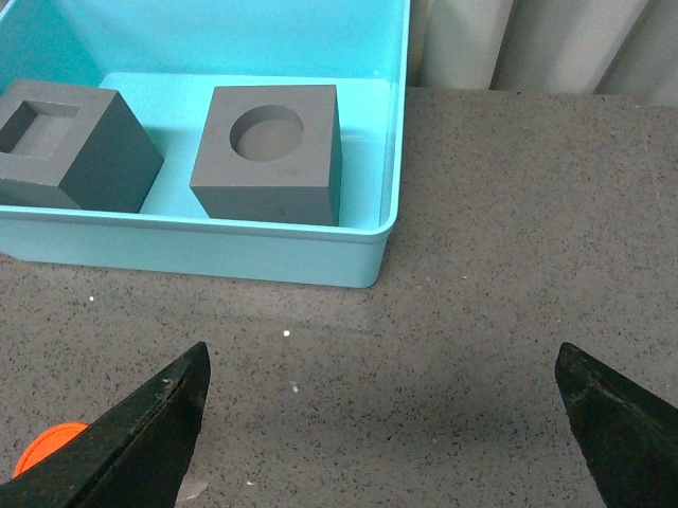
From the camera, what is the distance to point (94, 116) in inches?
11.78

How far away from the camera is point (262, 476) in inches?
10.36

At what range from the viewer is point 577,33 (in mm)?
358

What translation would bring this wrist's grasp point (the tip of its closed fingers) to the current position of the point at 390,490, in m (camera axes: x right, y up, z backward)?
(0.023, -0.119, -0.156)

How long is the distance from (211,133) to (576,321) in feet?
0.94

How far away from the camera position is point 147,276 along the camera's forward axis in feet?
1.08

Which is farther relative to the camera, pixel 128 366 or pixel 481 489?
pixel 128 366

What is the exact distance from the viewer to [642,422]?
2.93 inches

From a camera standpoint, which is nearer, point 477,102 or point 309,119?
point 309,119

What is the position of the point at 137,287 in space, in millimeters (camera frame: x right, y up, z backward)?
(-158, -22, -326)

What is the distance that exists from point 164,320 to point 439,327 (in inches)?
7.92

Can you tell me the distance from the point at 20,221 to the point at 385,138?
0.28 metres

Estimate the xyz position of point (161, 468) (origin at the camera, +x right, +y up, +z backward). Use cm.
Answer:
(-3.3, -3.9, -7.8)

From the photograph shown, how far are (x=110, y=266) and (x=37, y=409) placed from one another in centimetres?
11.0

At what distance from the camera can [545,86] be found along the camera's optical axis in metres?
0.41

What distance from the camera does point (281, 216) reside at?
11.40 inches

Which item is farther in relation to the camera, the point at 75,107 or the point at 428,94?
the point at 428,94

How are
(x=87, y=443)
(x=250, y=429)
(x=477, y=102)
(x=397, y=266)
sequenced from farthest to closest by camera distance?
(x=477, y=102) → (x=397, y=266) → (x=250, y=429) → (x=87, y=443)

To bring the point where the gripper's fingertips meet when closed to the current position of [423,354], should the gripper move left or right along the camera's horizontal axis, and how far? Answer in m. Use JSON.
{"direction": "right", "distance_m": 0.050}

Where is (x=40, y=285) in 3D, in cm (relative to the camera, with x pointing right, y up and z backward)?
(-23.8, -2.1, -33.3)

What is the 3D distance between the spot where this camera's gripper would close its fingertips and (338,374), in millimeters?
196

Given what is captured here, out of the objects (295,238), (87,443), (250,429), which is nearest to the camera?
(87,443)

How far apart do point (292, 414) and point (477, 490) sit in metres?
0.12

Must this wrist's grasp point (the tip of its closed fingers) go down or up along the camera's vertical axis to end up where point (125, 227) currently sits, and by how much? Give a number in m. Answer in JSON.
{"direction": "up", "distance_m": 0.042}

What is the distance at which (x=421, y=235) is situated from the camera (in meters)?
0.33

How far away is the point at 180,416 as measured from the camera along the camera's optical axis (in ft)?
0.27

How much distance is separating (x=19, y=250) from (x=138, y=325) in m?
0.11
